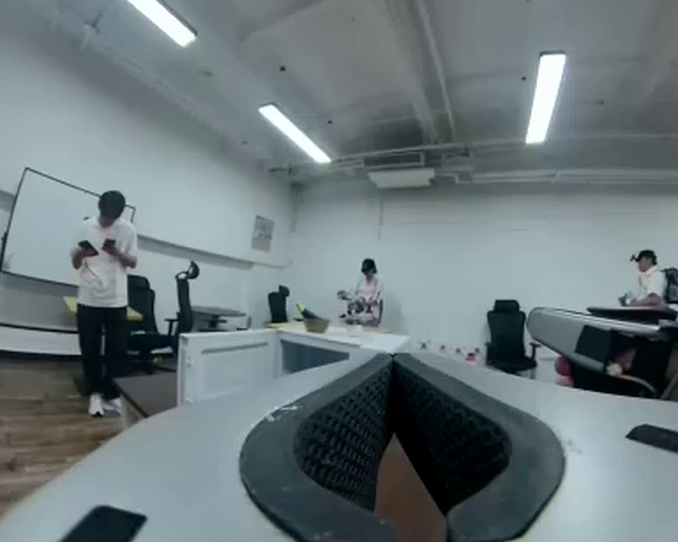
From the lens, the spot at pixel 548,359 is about 2.81 metres away.
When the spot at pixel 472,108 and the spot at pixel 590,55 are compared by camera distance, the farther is the spot at pixel 472,108.
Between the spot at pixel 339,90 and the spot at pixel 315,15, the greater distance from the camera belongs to the spot at pixel 339,90.
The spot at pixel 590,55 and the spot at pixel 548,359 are 3.80 metres apart.
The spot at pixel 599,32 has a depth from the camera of 1.23 metres.
